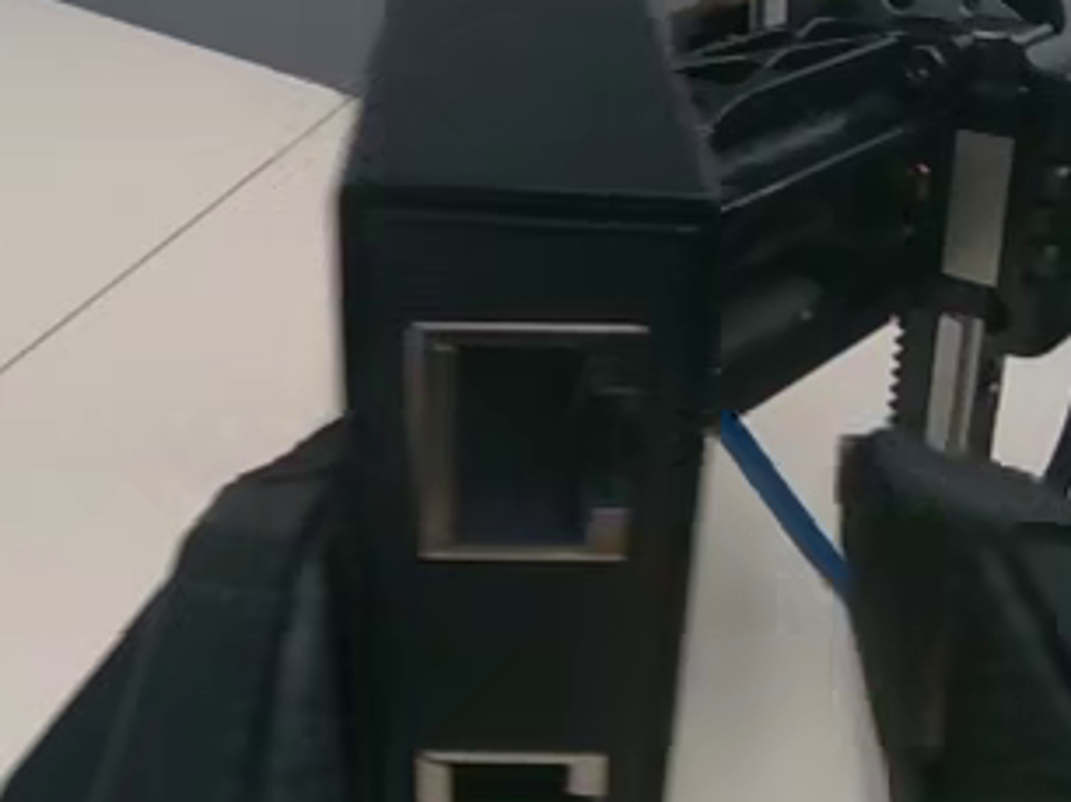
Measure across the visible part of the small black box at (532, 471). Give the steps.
Actual size ≈ 2.2 cm
Edges: (355, 471), (698, 471)
Size in the image = 698 - 355 = 343 px
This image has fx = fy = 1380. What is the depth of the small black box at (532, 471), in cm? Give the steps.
Depth = focal length · actual size / size in the image = 1380 · 2.2 / 343 = 8.9 cm
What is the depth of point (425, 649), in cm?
8.9
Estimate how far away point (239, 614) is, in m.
0.075
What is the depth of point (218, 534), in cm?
8.3
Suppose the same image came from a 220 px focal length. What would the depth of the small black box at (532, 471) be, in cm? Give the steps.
Depth = focal length · actual size / size in the image = 220 · 2.2 / 343 = 1.4 cm
